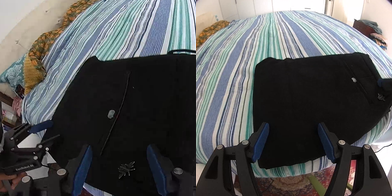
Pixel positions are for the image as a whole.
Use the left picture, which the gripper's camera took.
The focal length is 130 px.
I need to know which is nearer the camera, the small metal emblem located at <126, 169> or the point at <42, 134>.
The small metal emblem located at <126, 169> is closest.
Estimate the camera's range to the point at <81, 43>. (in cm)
Roughly 55.3cm.
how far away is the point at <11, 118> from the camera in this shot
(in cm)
Maybe 110.4cm.
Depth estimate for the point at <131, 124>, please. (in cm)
Looks like 15.1cm.
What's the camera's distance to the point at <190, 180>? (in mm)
About 49mm from the camera.
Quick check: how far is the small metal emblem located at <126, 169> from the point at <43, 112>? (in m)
Just about 0.356m.
